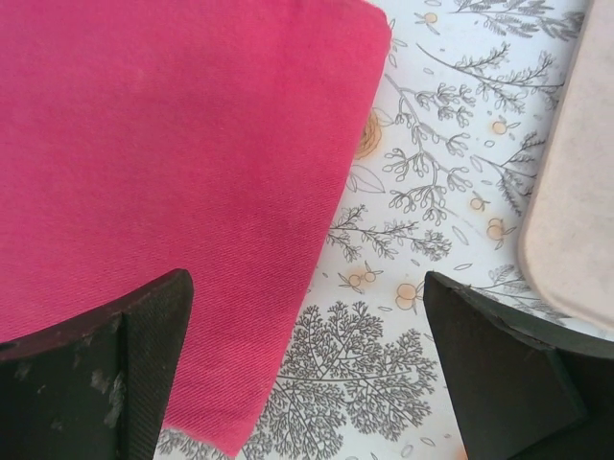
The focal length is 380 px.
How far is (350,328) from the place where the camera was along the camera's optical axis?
20.9 cm

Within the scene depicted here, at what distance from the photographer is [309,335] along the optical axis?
0.207 meters

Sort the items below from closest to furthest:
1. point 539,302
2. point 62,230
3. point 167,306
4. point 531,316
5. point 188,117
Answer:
point 531,316, point 167,306, point 62,230, point 188,117, point 539,302

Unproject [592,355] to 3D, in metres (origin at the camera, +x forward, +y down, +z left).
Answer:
(0.065, 0.022, -0.051)

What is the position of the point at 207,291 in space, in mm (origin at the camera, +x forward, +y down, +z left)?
(182, 30, 46)

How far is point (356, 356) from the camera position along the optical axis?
0.676ft

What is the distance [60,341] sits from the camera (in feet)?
0.253

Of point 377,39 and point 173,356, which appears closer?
point 173,356

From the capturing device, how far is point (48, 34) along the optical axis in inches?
6.88

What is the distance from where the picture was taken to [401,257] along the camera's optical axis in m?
0.219

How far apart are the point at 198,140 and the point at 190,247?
5.4 cm

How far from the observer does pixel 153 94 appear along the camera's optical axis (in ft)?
0.585

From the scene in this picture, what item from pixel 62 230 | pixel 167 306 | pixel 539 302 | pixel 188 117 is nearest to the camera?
pixel 167 306

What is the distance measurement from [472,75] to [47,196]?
0.834 feet

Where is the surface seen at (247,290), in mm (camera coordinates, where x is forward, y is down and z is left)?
(189, 30, 28)

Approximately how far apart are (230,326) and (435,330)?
9.6cm

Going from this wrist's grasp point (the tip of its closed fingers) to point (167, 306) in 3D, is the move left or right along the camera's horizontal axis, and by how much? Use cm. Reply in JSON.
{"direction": "left", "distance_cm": 4.6}

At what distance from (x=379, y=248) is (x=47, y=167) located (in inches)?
6.71

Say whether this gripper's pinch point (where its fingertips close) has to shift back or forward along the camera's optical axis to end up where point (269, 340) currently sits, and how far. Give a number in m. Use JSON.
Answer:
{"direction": "forward", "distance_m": 0.036}

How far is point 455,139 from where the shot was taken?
9.29 inches

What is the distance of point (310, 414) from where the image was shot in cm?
19.9

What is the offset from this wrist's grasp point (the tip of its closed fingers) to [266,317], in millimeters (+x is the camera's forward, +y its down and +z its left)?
(39, 25, 20)

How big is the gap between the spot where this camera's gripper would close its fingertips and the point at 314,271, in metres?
0.057

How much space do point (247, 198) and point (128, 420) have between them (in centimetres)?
12.0

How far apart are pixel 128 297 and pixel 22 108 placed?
119mm

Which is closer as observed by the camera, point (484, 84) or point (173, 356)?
point (173, 356)
